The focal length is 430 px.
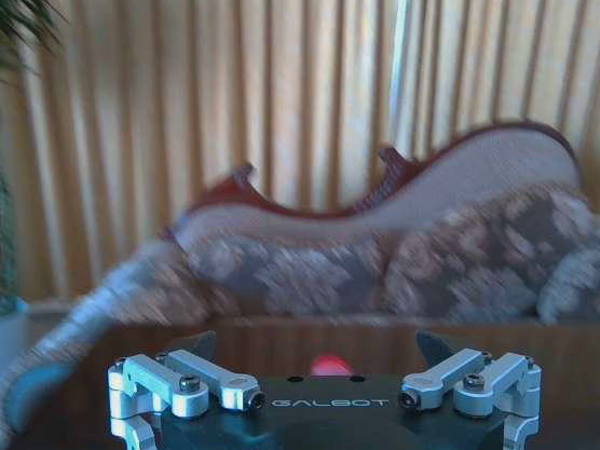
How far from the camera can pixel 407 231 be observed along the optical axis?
5.302 feet

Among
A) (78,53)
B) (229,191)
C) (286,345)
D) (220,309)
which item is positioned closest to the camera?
(286,345)

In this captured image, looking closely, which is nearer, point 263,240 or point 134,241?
point 263,240

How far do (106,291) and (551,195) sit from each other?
1472 millimetres

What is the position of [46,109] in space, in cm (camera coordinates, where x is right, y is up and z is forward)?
(-123.1, 56.1, 206.2)

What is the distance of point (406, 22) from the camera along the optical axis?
6.763ft

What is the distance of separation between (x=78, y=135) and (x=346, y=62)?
1.368 metres

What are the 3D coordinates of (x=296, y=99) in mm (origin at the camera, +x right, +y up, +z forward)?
(-19, 614, 2113)

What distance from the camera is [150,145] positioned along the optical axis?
215.6 cm

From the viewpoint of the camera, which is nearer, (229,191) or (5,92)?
(229,191)

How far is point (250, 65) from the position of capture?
2.075 m

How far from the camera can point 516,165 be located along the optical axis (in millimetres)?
1638

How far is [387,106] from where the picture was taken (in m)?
2.145

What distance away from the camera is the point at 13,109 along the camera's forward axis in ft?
6.730

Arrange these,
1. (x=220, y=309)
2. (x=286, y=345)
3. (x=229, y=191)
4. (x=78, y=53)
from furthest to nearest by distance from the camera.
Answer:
1. (x=78, y=53)
2. (x=229, y=191)
3. (x=220, y=309)
4. (x=286, y=345)

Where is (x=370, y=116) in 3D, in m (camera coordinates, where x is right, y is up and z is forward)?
(0.351, 0.540, 2.136)

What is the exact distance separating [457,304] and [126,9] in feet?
6.324

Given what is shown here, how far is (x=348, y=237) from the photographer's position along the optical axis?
1568 millimetres

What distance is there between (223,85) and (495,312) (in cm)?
156.9

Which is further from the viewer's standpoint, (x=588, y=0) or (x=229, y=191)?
(x=588, y=0)

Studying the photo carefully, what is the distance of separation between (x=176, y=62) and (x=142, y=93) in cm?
22.4

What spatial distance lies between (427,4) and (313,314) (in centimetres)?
159.6

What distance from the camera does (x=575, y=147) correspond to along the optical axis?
2256mm
